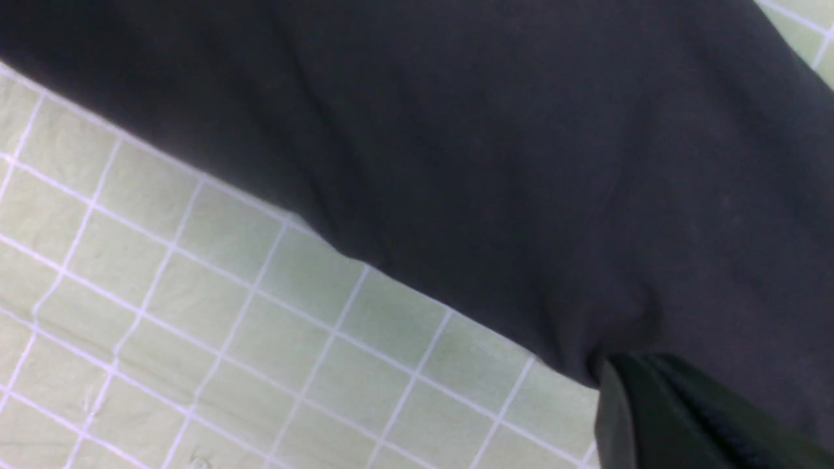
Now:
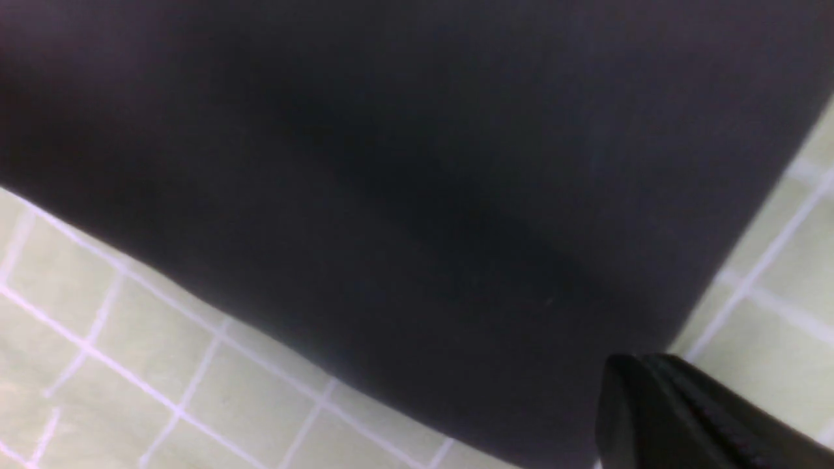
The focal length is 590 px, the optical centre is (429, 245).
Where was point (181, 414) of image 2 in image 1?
[64, 272]
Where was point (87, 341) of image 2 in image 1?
out of view
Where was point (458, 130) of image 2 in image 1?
[255, 29]
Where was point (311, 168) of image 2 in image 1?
[155, 65]
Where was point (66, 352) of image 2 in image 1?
out of view
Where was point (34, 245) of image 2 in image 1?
out of view
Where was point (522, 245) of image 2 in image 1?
[307, 106]
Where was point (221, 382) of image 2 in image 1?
[95, 241]
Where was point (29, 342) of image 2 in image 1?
out of view
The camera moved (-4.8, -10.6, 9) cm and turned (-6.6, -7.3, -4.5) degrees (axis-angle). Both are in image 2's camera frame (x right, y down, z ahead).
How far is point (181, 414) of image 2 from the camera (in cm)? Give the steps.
Same point in image 1: (64, 272)
Lens distortion: small
With the camera's turn undone = (64, 272) rotated by (6.6, 7.3, 4.5) degrees = (161, 180)
Parallax in y = 180 − 414 = -234 px
Pixels from centre = 180 − 245 = -65 px
Depth = (focal length × move down − pixels from centre × move ahead) / parallax = (590 × (-10.6) − (-65) × 9) / (-234) = (-6254 − (-585)) / (-234) = -5669 / (-234) = 24.2 cm
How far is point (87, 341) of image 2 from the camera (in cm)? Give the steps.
Same point in image 1: out of view, so can't triangulate
Depth ≈ 24.9 cm
